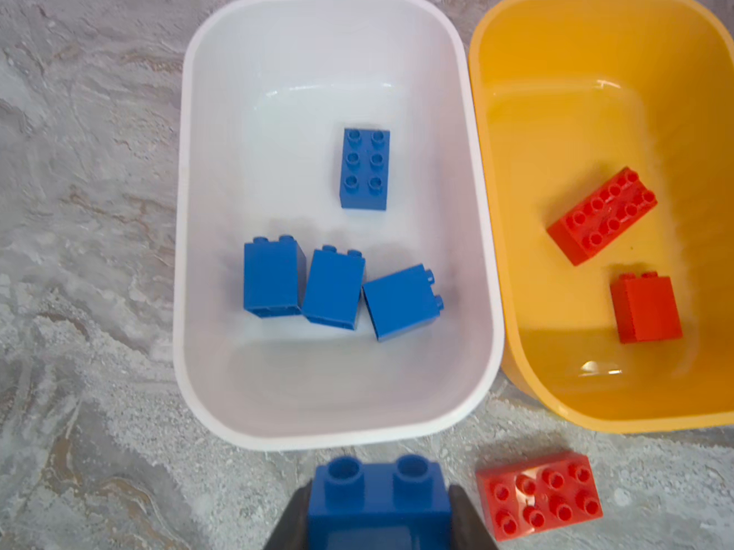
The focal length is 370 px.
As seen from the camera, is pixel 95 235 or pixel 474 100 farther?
pixel 95 235

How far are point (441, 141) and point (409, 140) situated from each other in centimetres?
2.8

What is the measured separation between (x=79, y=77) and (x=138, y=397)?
0.234 meters

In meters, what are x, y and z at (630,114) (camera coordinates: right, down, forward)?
(0.200, -0.113, 0.280)

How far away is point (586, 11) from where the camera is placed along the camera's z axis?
0.241 m

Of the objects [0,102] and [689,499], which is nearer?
[689,499]

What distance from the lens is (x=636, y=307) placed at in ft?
0.762

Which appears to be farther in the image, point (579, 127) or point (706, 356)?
point (579, 127)

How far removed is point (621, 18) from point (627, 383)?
0.732 feet

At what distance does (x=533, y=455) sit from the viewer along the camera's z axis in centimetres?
22.9

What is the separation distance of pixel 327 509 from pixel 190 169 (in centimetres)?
18.5

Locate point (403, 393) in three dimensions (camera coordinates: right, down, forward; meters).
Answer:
(0.023, 0.069, 0.231)

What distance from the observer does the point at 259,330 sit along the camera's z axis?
9.82 inches

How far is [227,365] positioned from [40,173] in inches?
7.96

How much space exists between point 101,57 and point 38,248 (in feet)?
0.482

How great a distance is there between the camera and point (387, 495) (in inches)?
3.15

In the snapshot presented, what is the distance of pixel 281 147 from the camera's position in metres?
0.280

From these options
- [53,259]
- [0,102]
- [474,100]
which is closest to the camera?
[474,100]

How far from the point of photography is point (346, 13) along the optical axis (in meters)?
0.245

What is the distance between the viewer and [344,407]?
230 mm

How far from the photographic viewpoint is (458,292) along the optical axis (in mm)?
238

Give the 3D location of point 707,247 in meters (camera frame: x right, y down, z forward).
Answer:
(0.222, -0.017, 0.235)

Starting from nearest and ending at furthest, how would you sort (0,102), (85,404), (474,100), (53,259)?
(474,100) → (85,404) → (53,259) → (0,102)
